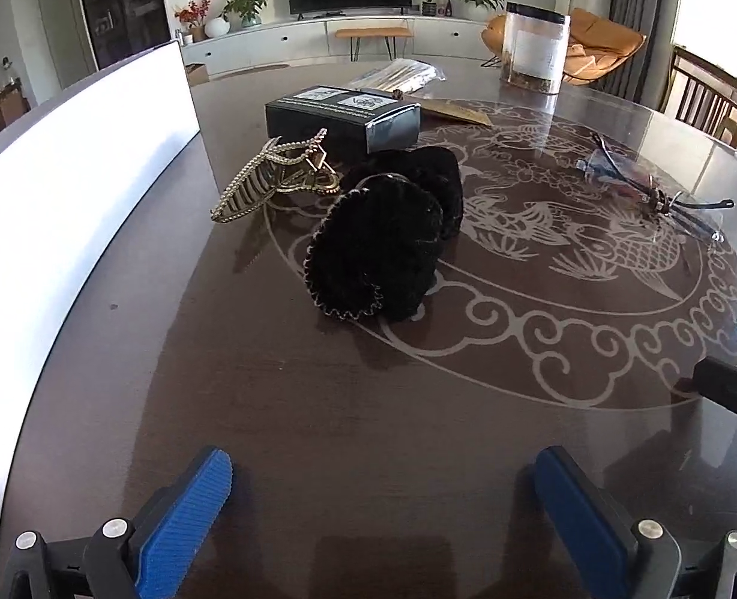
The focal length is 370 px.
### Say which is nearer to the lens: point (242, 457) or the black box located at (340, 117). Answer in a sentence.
Out of point (242, 457) and the black box located at (340, 117), closest to the camera is point (242, 457).

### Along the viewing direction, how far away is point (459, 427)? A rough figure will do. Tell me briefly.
The camera's distance to point (459, 427) comes out to 11 centimeters.

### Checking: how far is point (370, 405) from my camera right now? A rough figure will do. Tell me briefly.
From the lens, point (370, 405) is about 12 centimeters away.

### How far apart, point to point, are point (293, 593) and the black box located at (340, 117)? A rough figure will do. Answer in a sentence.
A straight line from point (293, 593) to the black box located at (340, 117) would be 23 centimeters long.

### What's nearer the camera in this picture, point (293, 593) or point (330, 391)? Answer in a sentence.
Of point (293, 593) and point (330, 391), the one in front from the camera's view is point (293, 593).

